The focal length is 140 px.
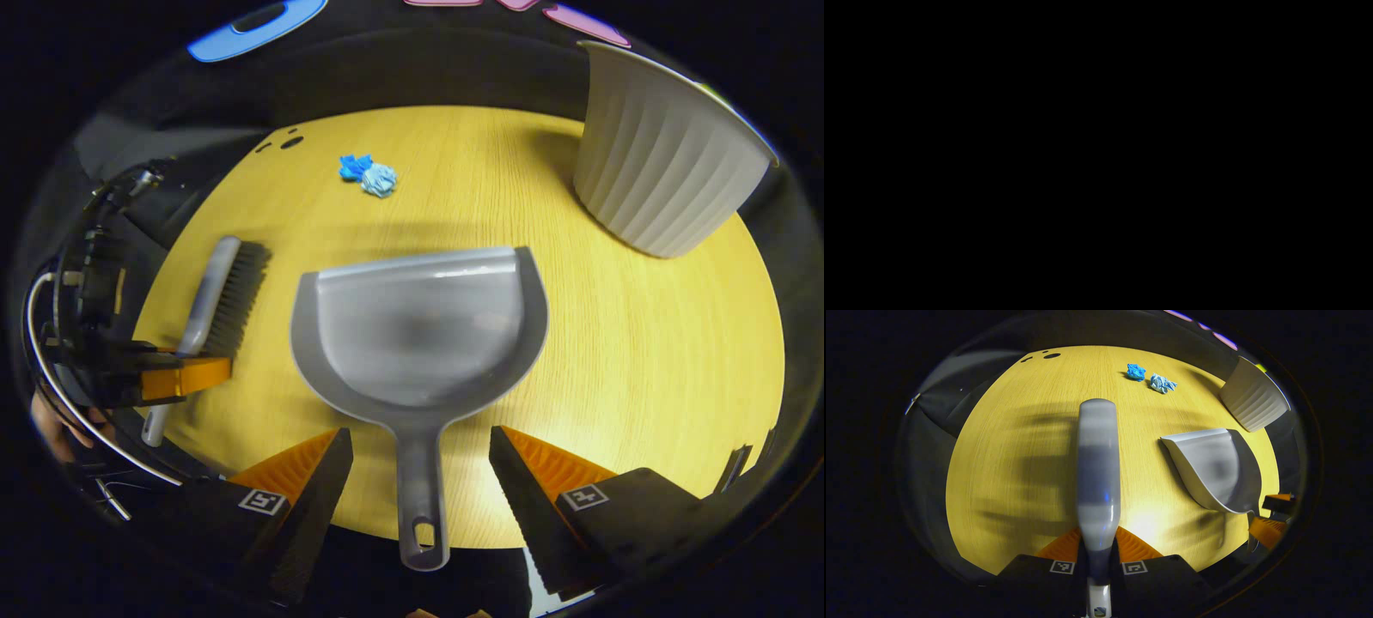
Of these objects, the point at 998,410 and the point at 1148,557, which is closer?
the point at 1148,557

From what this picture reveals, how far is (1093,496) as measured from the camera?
0.335 feet

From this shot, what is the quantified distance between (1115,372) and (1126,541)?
0.325m

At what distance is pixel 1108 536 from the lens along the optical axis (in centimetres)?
9.7

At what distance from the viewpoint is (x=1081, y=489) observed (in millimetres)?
105

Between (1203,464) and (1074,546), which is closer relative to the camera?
(1074,546)

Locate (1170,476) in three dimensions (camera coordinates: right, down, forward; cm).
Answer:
(9.7, 1.4, 16.5)

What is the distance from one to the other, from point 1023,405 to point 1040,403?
34mm

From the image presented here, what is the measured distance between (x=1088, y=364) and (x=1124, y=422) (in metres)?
0.209

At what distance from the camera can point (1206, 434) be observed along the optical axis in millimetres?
186

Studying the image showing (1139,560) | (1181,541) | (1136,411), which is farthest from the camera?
(1136,411)

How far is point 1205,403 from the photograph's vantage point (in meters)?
0.216

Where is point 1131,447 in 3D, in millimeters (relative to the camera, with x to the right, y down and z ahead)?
(42, -29, 173)

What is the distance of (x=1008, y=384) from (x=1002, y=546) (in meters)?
0.358

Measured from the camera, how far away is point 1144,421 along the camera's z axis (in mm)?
186

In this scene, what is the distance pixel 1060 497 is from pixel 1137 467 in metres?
0.102

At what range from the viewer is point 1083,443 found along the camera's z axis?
0.113 m

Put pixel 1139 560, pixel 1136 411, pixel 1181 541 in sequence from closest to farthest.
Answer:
pixel 1139 560
pixel 1181 541
pixel 1136 411

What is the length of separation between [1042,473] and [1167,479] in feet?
0.523

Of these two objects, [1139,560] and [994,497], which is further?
[994,497]

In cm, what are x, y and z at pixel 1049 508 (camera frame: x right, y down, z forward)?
(-5.7, 5.5, 14.6)

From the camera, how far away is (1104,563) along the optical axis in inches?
3.47

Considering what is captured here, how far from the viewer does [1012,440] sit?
0.168 metres
